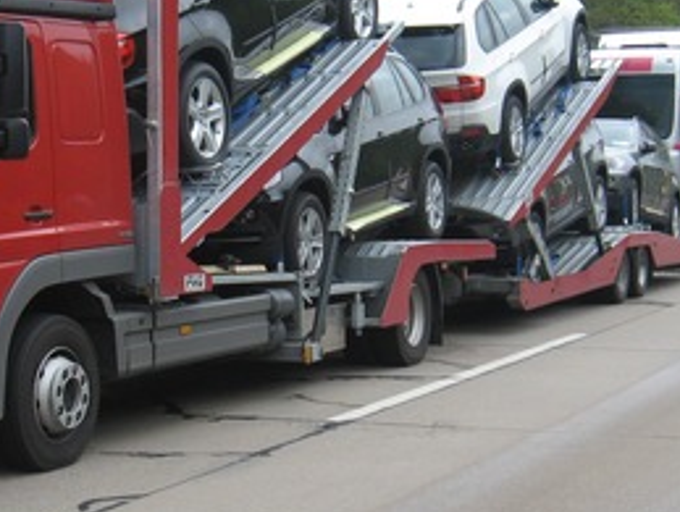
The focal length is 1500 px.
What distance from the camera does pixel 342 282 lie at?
12005 millimetres

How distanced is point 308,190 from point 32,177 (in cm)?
378

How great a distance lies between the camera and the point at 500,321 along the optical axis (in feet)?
54.5

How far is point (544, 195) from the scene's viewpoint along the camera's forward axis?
15635 millimetres

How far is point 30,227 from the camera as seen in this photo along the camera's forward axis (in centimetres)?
780

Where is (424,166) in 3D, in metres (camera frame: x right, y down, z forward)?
(0.74, -0.79, 13.28)

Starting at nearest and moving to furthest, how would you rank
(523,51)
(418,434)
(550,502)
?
(550,502), (418,434), (523,51)

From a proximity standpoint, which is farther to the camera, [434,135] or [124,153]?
[434,135]

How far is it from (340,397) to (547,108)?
6.06 meters

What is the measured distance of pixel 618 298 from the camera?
1839 cm

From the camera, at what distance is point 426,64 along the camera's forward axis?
14401mm

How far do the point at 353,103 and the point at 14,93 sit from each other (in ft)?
15.5

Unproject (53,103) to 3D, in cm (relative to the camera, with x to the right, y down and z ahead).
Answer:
(-153, -81, 797)

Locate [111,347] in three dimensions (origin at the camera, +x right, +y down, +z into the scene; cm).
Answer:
(-132, 53, 865)

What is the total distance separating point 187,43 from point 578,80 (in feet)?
26.5

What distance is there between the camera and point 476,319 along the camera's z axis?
1680 cm

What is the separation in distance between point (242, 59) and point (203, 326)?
2.07m

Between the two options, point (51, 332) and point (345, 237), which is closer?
point (51, 332)

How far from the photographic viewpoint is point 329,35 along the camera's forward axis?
11.7 m

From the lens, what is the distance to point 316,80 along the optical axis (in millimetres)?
11243

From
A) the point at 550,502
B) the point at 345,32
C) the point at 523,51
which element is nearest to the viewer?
the point at 550,502

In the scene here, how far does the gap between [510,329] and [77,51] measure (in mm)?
8511

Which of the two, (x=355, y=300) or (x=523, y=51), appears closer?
(x=355, y=300)
